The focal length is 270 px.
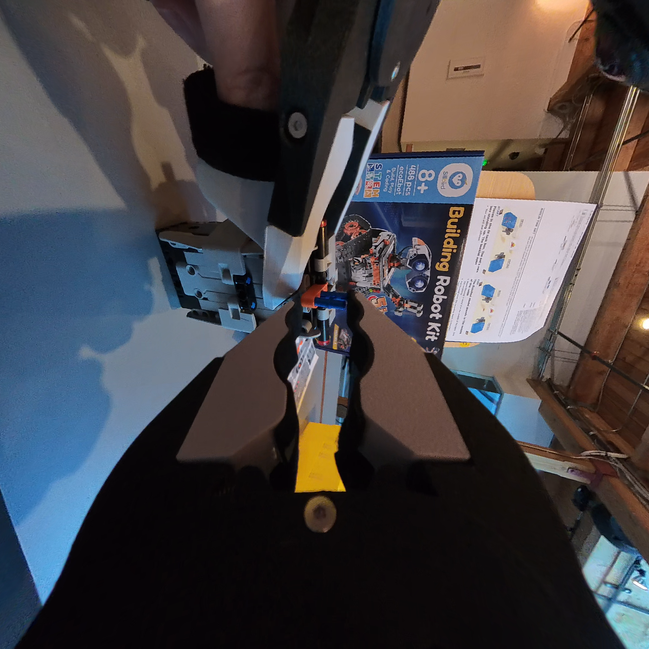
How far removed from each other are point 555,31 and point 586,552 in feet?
25.487

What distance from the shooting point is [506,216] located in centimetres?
48.7

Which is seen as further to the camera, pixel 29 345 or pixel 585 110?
pixel 585 110

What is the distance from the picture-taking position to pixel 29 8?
0.351 ft

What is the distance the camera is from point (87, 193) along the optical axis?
0.443 ft

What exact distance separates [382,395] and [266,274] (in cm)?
8.1

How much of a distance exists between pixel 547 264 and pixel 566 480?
15.896 ft

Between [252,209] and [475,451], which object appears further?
[252,209]

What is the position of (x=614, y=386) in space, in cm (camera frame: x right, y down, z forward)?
(361.5, 77.4, 339.6)

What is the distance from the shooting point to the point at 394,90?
124 millimetres

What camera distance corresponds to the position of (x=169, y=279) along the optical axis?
0.188 meters

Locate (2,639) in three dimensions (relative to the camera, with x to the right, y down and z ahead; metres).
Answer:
(-0.136, 0.133, 0.115)

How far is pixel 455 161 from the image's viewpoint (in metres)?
0.371

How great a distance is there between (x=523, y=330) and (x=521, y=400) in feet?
14.063

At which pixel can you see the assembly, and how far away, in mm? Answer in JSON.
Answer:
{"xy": [210, 273], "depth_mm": 161}

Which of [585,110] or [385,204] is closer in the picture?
[385,204]

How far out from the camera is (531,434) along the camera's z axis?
4029 millimetres

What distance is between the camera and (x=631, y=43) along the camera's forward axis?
0.066 metres
